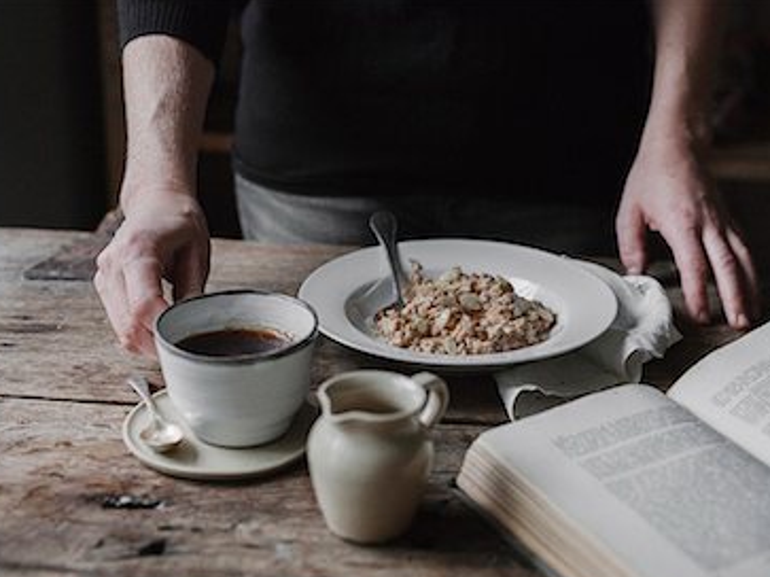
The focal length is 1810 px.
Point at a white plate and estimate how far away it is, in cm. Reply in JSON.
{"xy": [512, 261], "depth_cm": 148.0}
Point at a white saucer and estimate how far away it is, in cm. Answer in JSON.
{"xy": [213, 455], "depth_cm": 119.9}
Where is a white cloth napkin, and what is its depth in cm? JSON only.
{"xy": [601, 353], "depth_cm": 133.6}
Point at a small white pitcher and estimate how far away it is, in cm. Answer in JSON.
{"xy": [374, 450], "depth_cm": 109.6}
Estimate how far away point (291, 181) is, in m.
1.78
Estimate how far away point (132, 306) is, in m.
1.28
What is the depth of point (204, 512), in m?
1.16
